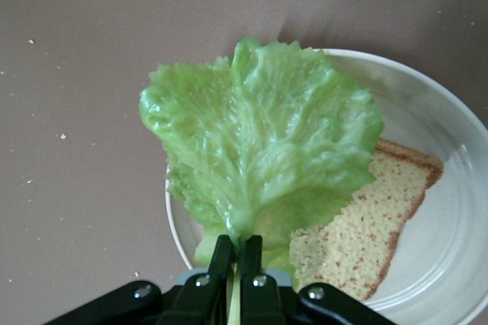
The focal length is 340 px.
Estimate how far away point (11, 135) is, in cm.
28.5
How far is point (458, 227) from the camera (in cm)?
19.1
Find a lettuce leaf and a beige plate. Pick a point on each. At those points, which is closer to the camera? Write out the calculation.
Lettuce leaf: pixel (262, 140), depth ~ 14.3 cm
Beige plate: pixel (474, 183), depth ~ 17.7 cm
Comparison: 14.3 < 17.7
Answer: lettuce leaf
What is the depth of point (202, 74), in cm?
14.8
